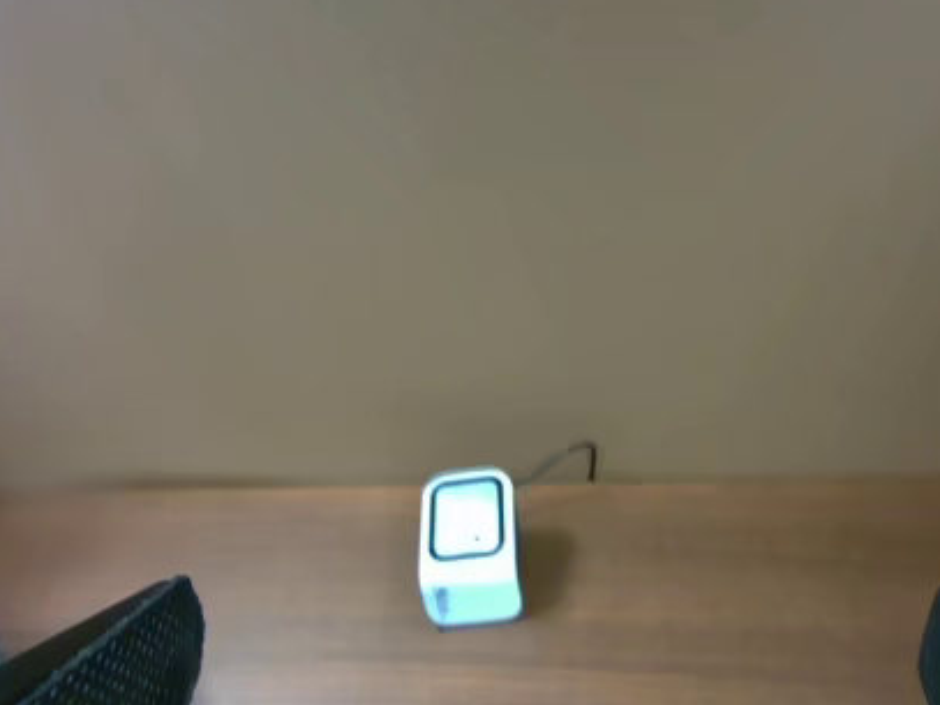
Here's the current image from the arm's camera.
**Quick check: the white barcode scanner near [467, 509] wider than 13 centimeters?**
No

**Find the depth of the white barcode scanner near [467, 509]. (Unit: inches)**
28.0 inches

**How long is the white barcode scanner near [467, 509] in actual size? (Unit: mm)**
143 millimeters

